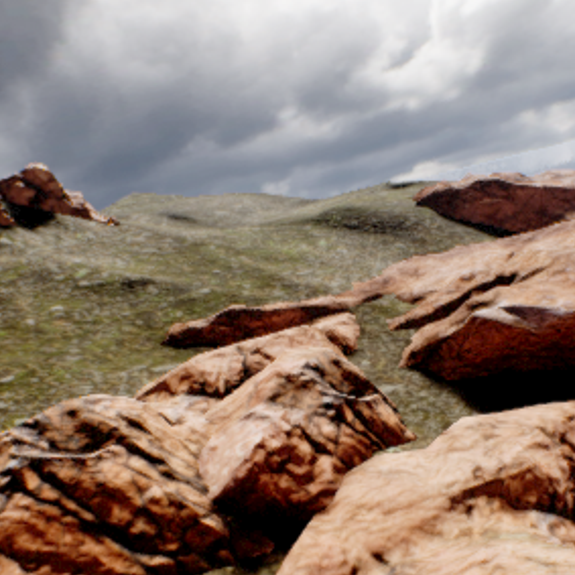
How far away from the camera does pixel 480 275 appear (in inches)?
2437

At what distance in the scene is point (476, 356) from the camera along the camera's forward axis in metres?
49.6

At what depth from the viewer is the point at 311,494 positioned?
115 feet

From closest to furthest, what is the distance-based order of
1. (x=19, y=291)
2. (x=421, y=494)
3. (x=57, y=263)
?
(x=421, y=494) < (x=19, y=291) < (x=57, y=263)

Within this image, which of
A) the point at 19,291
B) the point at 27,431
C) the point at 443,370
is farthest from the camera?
the point at 19,291

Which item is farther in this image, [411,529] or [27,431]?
[27,431]

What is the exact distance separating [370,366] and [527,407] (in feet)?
47.3

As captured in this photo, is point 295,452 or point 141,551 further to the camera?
point 295,452

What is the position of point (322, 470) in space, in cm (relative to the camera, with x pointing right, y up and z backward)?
(202, -1071, -3629)

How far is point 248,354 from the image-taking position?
5227 centimetres

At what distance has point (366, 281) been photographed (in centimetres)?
7193

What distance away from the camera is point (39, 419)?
36279mm

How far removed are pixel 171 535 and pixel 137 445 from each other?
5.67m

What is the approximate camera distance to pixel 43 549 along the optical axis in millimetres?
30203

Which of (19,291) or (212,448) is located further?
(19,291)

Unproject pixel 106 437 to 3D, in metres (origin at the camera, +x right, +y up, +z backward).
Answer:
(-9.86, -8.50, -35.76)

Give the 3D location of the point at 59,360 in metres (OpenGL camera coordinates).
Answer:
(-18.84, -6.58, -55.67)

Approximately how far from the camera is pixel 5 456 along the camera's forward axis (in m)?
33.8

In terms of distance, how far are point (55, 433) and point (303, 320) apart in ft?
97.8

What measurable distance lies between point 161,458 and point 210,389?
40.3 feet

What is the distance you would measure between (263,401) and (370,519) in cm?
1133

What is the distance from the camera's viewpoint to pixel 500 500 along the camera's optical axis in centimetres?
3240

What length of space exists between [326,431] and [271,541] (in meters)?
7.48
